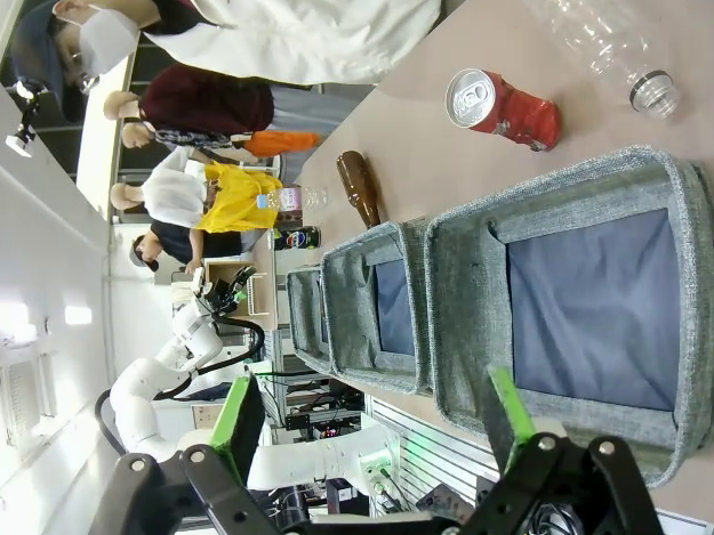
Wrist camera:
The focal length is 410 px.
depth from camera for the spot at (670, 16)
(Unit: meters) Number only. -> 0.223
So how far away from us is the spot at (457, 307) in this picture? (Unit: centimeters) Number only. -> 44.7
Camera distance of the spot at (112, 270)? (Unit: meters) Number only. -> 5.095
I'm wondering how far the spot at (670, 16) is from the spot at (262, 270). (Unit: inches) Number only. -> 100.5
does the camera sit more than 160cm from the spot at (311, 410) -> yes
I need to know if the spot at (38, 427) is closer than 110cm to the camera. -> no
